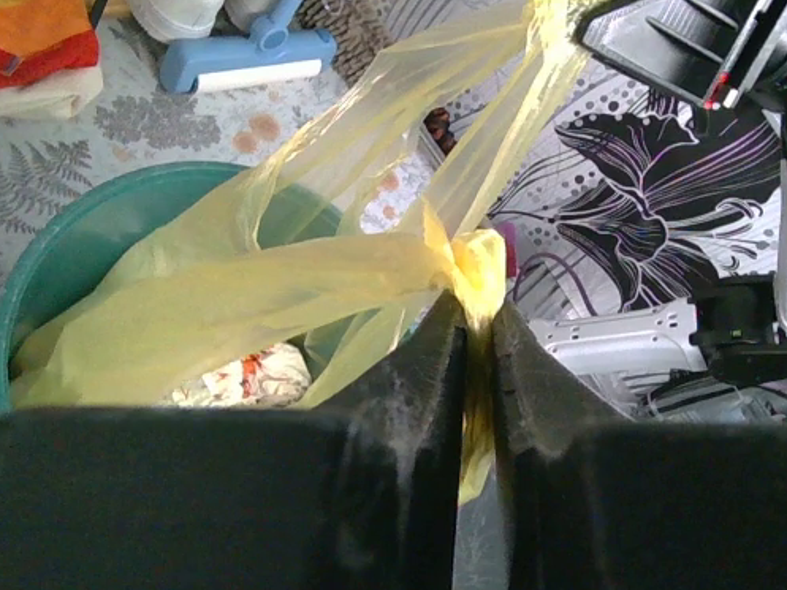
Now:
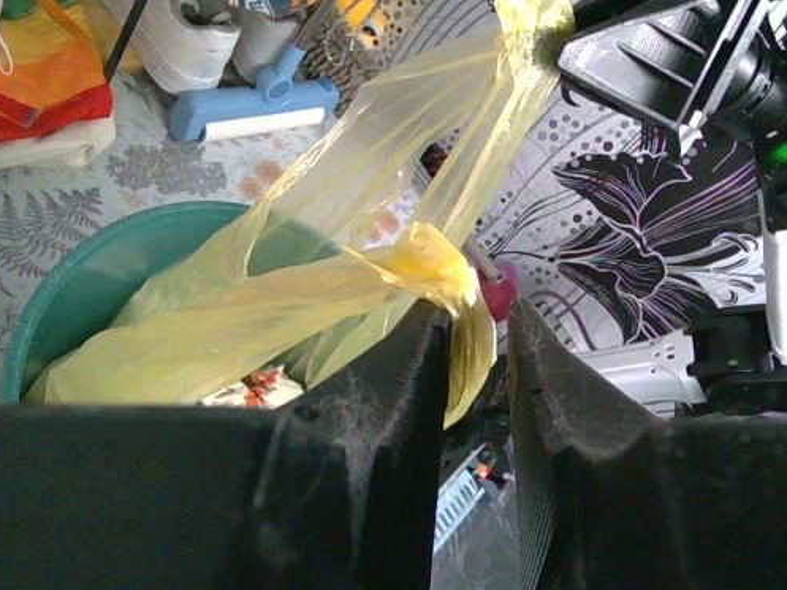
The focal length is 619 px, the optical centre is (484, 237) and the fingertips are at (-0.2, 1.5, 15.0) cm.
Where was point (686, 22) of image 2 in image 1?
out of view
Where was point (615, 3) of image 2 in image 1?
out of view
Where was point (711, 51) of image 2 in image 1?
[744, 23]
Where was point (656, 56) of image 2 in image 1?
[685, 29]
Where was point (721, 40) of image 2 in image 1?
[755, 11]
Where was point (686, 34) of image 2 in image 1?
[717, 5]
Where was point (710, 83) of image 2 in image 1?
[747, 59]
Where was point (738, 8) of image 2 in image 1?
out of view
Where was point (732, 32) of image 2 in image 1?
[767, 3]
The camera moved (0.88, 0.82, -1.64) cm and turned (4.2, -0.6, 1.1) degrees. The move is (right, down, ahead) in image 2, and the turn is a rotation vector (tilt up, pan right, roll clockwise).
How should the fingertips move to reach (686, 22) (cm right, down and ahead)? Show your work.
In image 1: out of view, so can't triangulate
Estimated depth ≈ 26.2 cm
Right of the camera = (x - centre x) · depth / focal length = (686 - 484) · 26.2 / 619 = 8.5 cm
Down from the camera = (y - centre y) · depth / focal length = (22 - 237) · 26.2 / 619 = -9.1 cm
From the fingertips = (right, down, depth) - fingertips = (8.5, -9.1, 26.2) - (-0.2, 1.5, 15.0) = (8.7, -10.6, 11.2) cm
Is that point where the fingertips would close? no
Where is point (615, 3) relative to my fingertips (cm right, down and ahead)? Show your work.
In image 1: out of view, so can't triangulate
Estimated depth ≈ 27.6 cm
Right of the camera = (x - centre x) · depth / focal length = (615 - 484) · 27.6 / 619 = 5.8 cm
Down from the camera = (y - centre y) · depth / focal length = (3 - 237) · 27.6 / 619 = -10.4 cm
From the fingertips = (right, down, depth) - fingertips = (5.8, -10.4, 27.6) - (-0.2, 1.5, 15.0) = (6.0, -11.9, 12.6) cm
Is that point where the fingertips would close? no
